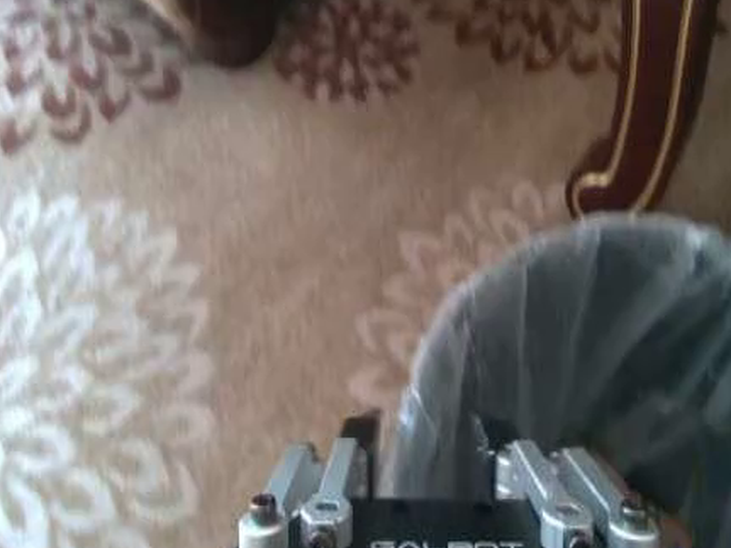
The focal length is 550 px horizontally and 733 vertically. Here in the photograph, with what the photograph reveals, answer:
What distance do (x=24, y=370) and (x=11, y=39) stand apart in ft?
1.614

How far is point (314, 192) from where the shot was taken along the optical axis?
2.296 feet

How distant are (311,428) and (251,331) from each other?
4.47 inches

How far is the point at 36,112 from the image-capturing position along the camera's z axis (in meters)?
0.789

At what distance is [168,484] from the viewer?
0.526m

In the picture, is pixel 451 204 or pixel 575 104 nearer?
pixel 451 204

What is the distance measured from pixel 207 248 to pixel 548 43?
57.7 cm

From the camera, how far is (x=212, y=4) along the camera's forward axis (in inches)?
30.10

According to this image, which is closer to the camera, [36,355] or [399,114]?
[36,355]

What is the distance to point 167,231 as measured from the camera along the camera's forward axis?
26.60 inches

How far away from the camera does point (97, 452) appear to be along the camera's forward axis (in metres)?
0.543

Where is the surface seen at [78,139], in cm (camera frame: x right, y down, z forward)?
(-38.4, -13.6, 75.8)

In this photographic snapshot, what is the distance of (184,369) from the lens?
0.586 m

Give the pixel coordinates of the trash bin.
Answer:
(699, 401)

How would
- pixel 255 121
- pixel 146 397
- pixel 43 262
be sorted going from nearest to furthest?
pixel 146 397 < pixel 43 262 < pixel 255 121

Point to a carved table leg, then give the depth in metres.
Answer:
(665,44), 0.523 metres

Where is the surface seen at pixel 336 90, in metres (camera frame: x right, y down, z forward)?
(-0.042, -0.201, 0.802)

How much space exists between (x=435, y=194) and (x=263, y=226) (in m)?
0.215

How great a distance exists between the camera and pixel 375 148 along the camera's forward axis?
0.743 metres
